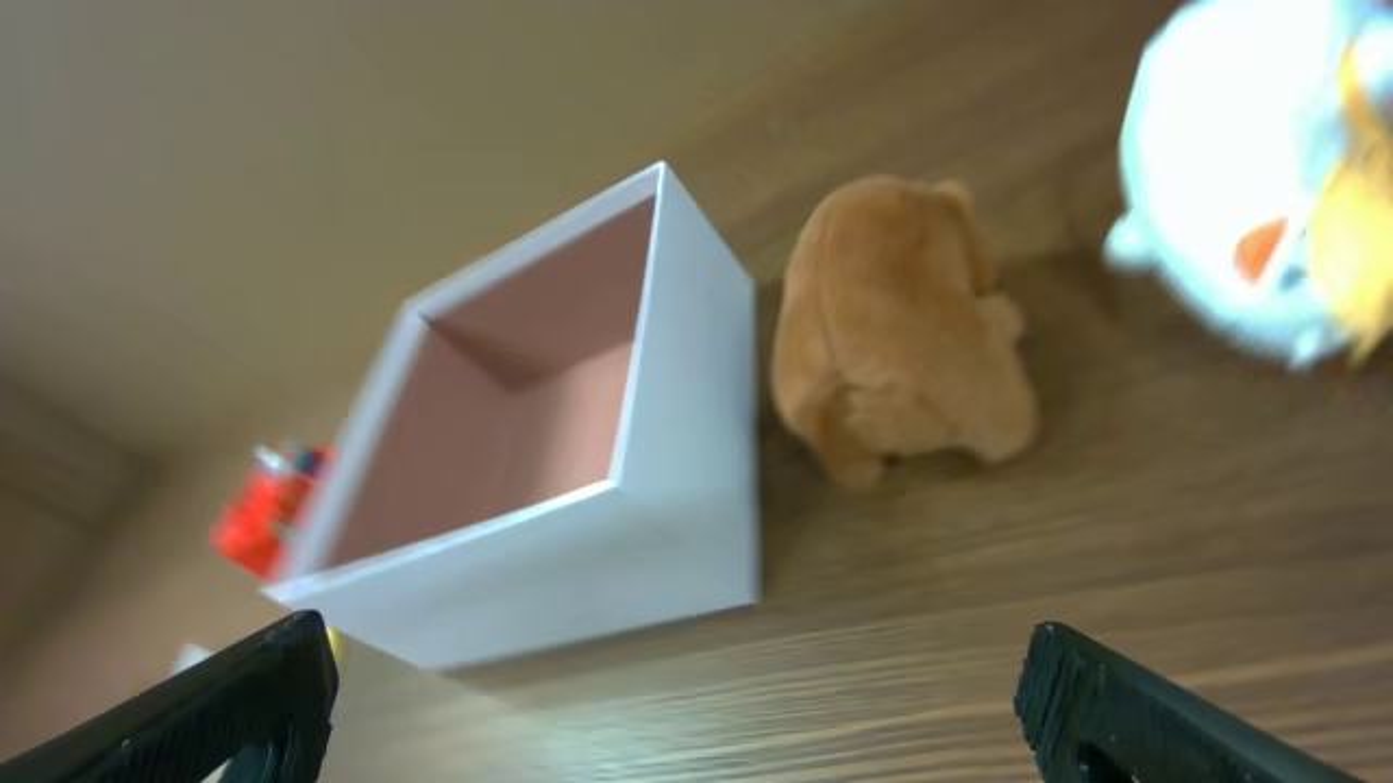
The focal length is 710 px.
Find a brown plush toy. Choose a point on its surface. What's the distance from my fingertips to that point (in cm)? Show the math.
Where the fingertips would meet: at (688, 647), depth ~ 9.5 cm
Brown plush toy: at (902, 383), depth ~ 22.4 cm
Forward = object depth - fingertip depth = 22.4 - 9.5 = 12.9 cm
Right of the fingertips ~ 6.7 cm
Down from the fingertips ~ -3.6 cm
Total distance = sqrt(forward**2 + right**2 + down**2) = sqrt(12.9**2 + 6.7**2 + (-3.6)**2) = 15.0 cm
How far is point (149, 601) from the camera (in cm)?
63.1
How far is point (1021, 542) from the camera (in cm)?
23.0
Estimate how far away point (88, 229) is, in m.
0.71
